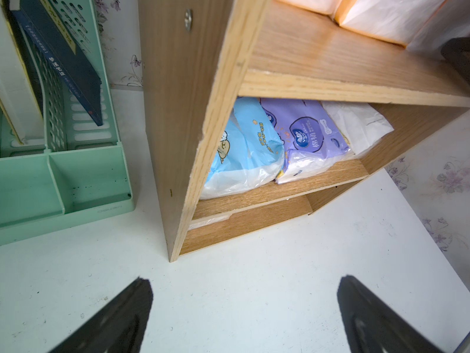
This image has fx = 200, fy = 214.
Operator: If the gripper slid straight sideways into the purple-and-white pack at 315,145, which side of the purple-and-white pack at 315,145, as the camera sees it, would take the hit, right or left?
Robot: left
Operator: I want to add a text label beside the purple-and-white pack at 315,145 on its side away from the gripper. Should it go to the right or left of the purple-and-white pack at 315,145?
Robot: right
